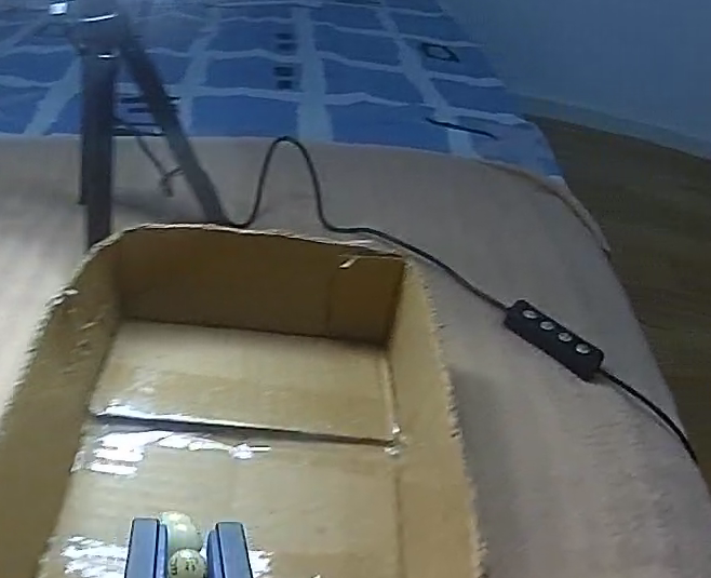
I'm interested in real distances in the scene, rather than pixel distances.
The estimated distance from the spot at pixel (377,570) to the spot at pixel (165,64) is 71 cm.
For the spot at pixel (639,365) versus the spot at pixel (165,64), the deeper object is the spot at pixel (165,64).
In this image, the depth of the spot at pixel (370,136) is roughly 66 cm.
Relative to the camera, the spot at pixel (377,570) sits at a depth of 27 cm.
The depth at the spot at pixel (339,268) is 36 cm.
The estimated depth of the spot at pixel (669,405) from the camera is 40 cm.
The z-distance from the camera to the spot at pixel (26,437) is 24 cm.
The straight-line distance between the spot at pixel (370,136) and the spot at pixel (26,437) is 49 cm.
